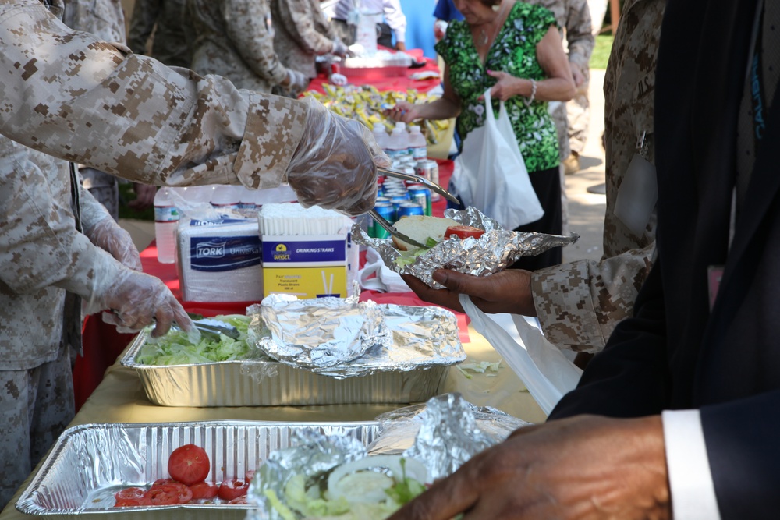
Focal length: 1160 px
Planning a pinch grasp: is the clear plastic glove located at column 335, row 163 narrower than the 22 centimetres finger gap? Yes.
Can u tell how long the disposable foil pan located at column 277, row 385 is
Use cm. Round it. Spell it out. Forty-seven centimetres.
Range to the white plastic bag located at column 495, row 173? Use cm. Round it. Spell it out. Two hundred sixty-seven centimetres.
